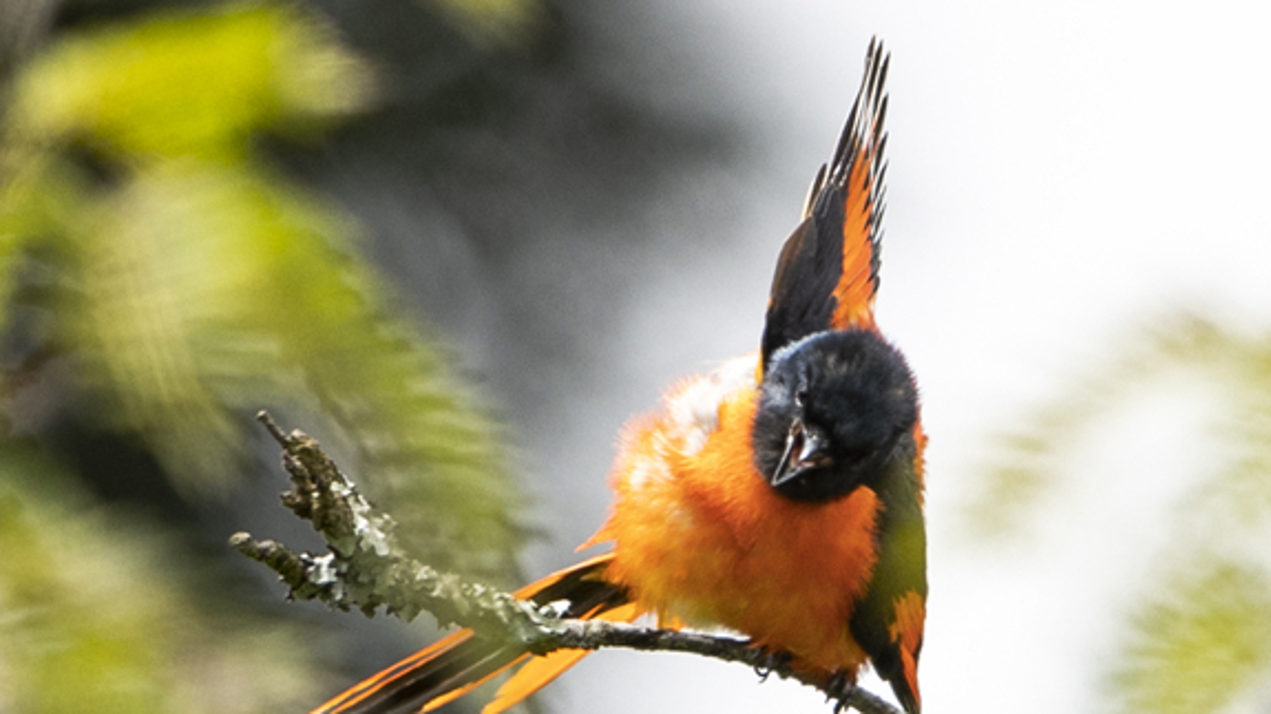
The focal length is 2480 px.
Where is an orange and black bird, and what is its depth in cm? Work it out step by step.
Position in the image: (757, 485)
Opposite edges: (498, 710), (883, 47)
Apparent span = √((883 - 498)² + (710 - 47)²) = 767 px
True span ≈ 12.5 cm
Depth = focal length × true span / apparent span = 2480 × 12.5 / 767 = 40.4 cm
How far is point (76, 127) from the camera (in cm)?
38.7
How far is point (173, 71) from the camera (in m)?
0.377
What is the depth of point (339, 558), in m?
0.238
